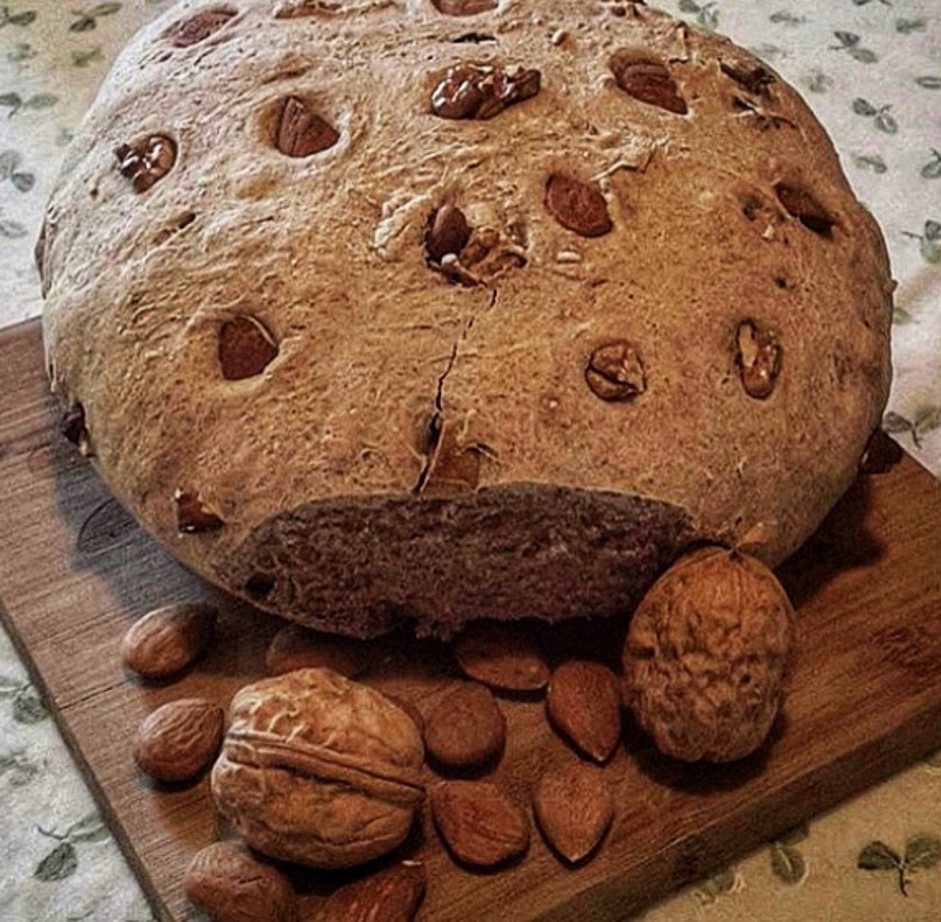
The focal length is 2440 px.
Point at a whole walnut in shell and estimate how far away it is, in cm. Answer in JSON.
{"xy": [709, 656], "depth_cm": 47.6}
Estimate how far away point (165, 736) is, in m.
0.496
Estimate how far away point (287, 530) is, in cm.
49.0
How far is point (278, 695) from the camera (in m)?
0.472
